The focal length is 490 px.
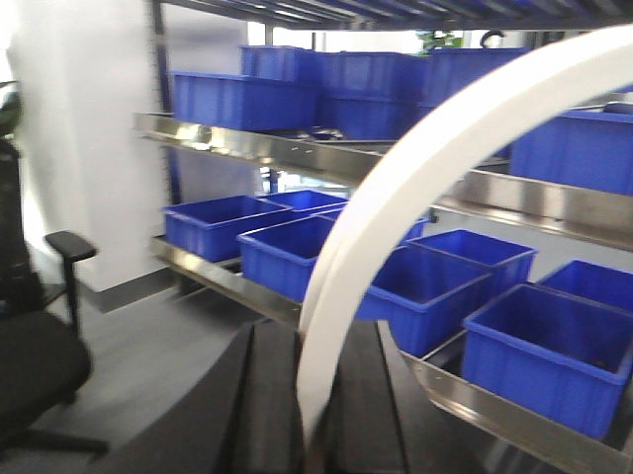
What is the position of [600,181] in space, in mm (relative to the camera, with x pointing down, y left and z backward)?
(-68, -549, -922)

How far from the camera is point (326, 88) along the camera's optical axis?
1728mm

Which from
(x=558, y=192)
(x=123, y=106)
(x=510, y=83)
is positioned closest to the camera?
(x=510, y=83)

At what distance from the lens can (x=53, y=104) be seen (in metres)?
2.169

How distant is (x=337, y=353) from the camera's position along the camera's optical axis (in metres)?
0.088

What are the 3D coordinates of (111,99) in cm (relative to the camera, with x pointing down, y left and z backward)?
(-53.0, 87.2, -219.2)

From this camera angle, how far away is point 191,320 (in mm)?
2541

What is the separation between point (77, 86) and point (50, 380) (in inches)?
49.80

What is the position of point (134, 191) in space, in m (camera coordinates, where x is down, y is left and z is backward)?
(-0.129, 0.837, -2.377)

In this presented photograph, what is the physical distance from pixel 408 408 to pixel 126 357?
2.417 metres

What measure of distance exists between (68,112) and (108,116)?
0.161m

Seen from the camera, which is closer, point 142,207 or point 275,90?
point 275,90

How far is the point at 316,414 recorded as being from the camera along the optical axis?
8.8 centimetres

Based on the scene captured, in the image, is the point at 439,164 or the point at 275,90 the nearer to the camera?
the point at 439,164

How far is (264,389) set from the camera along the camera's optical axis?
0.280 feet

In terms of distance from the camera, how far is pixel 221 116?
1.652 meters

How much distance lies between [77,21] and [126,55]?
0.755 ft

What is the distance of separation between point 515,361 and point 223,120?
1.135m

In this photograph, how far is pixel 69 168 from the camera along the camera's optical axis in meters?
2.220

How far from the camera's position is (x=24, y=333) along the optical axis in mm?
1564

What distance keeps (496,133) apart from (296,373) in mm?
53

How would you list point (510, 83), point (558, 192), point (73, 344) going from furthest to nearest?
1. point (73, 344)
2. point (558, 192)
3. point (510, 83)

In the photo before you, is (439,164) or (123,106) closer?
(439,164)
